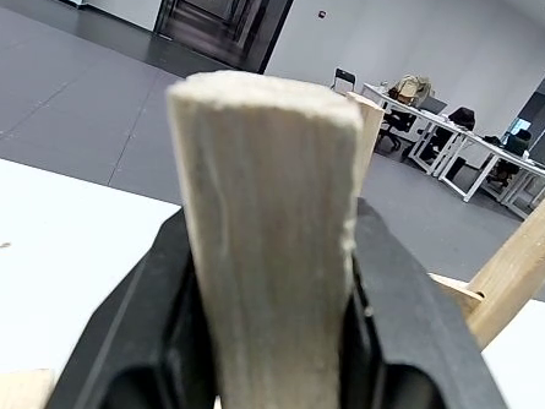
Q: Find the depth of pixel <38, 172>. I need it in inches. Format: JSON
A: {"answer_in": 16.7}
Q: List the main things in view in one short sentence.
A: I can see pieces of pale wood, black gripper jaws, a white surface, a grey floor, desks, office chairs, a bag and a dark door.
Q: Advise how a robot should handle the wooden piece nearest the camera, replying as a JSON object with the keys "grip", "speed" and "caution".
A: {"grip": "hold it firmly by its flat sides, without crushing the wood", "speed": "move slowly and steadily", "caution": "keep its rough end from knocking into other pieces or the white surface"}
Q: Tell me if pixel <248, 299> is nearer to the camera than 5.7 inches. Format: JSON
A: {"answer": true}
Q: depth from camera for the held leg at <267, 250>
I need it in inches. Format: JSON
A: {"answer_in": 2.3}
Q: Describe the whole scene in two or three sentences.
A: A black gripper holds a pale wooden piece upright close to the camera, with more wooden parts nearby and a white surface below. Behind it is an office-like room with a grey tiled floor and pale walls, seen at a tilt. White-framed desks and dark chairs stand on the right, and there is a dark door at the upper left.
